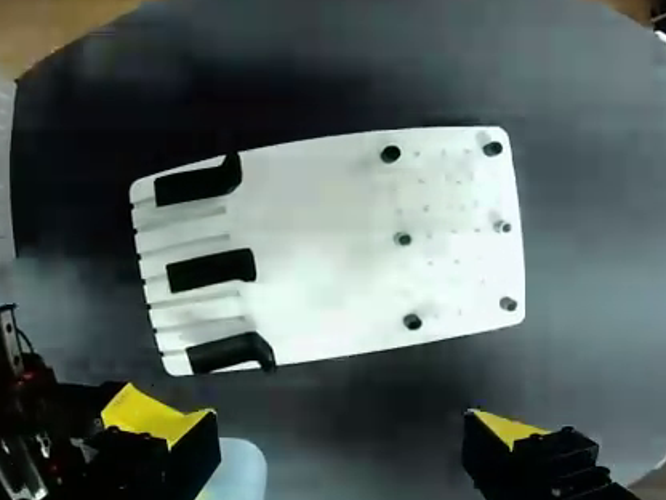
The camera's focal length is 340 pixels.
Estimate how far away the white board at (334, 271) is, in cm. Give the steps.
True size ≈ 15.7 cm
Opposite edges: (315, 140), (346, 354)
Apparent size = sqrt((346 - 315)^2 + (354 - 140)^2) = 216 px
Depth = focal length * true size / apparent size = 340 * 15.7 / 216 = 24.7 cm
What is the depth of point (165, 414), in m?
0.111
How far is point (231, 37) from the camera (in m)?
0.200
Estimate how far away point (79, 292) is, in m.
0.230
